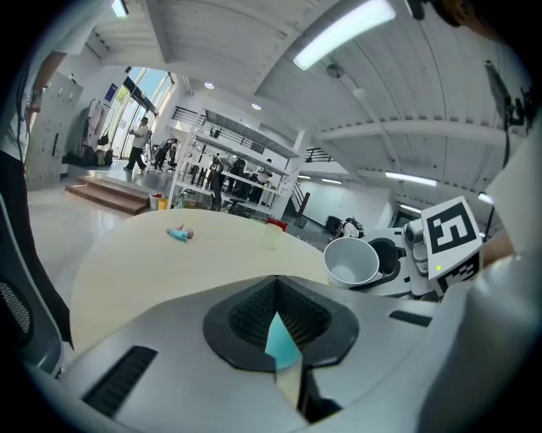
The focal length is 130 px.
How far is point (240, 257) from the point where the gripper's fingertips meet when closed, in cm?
33.9

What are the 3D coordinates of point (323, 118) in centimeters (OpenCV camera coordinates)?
(109.2, -210.4, 228.3)

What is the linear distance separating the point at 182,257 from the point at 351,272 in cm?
38.9

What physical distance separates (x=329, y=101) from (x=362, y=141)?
51.18 inches

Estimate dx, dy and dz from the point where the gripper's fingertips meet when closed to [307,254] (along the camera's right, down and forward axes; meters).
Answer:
(0.177, 0.162, 0.553)

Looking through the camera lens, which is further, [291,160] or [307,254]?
[291,160]

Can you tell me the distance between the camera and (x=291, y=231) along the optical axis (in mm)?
3709

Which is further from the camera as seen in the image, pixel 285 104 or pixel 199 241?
pixel 285 104

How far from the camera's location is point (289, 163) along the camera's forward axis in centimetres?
275.9

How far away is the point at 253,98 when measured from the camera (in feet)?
6.742

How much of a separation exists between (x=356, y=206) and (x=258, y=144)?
4405 mm

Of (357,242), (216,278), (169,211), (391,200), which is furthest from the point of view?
(391,200)

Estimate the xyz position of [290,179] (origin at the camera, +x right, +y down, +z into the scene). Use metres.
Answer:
(0.335, -0.726, 2.533)

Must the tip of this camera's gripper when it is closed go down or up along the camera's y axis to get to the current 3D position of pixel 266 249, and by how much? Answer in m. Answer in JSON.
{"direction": "down", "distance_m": 0.097}

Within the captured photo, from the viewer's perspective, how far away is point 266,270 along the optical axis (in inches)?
15.68

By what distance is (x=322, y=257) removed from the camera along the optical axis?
700 mm

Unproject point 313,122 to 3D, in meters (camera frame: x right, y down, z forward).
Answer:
(0.950, -2.213, 2.561)

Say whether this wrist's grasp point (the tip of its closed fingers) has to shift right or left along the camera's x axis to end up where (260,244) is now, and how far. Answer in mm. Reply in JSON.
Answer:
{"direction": "left", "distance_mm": 68}

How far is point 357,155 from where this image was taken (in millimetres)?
3066

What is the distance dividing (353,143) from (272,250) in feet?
11.459

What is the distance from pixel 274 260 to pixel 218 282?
0.807ft

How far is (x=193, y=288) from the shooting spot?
0.223 m

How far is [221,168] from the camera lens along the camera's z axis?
1512mm

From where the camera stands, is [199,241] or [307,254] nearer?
[199,241]

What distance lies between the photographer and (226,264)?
0.350 metres

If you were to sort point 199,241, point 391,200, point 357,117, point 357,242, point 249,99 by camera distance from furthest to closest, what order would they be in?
1. point 391,200
2. point 249,99
3. point 357,117
4. point 199,241
5. point 357,242

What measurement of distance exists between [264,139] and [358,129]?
73.24 inches
